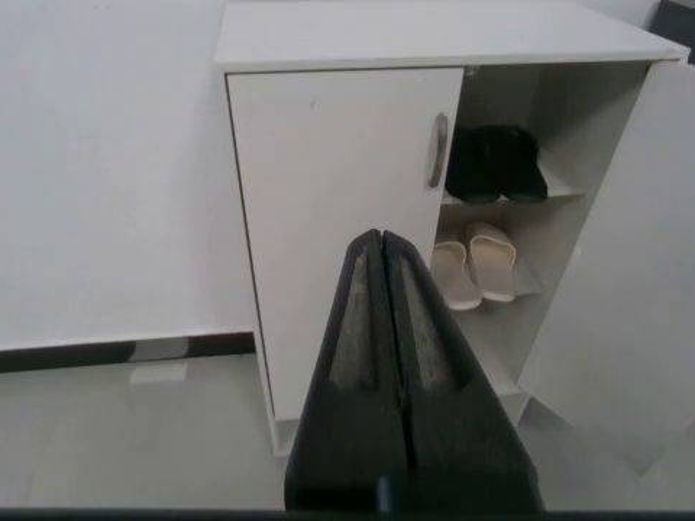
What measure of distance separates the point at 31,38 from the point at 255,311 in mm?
497

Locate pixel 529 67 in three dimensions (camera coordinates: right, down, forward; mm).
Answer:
(298, -317, 771)

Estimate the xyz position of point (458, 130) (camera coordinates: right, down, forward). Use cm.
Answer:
(17.5, -20.5, 74.5)

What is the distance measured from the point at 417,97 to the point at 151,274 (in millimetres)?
659

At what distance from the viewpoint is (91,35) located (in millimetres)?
662

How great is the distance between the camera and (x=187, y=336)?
3.425 feet

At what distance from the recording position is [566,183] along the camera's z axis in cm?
70.5

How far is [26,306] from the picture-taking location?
93.7cm

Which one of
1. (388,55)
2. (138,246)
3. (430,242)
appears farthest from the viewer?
(138,246)

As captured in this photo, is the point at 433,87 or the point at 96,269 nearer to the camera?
the point at 433,87

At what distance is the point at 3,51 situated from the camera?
65.8 centimetres

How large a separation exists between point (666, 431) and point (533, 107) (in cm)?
55.5

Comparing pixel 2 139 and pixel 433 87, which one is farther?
pixel 2 139

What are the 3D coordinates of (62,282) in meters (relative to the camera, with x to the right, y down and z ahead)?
(-0.559, 0.044, 0.916)

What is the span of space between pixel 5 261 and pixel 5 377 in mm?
329

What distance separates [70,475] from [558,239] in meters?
0.982

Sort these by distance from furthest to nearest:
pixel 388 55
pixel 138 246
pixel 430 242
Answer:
pixel 138 246 → pixel 430 242 → pixel 388 55

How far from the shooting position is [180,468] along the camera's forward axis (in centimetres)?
90.0

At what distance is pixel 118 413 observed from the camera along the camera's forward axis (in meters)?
0.975

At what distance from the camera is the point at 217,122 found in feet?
2.513

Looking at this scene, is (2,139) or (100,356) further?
(100,356)

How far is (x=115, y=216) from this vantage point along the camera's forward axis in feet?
2.762

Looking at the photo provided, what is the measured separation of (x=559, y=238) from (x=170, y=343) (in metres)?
0.822
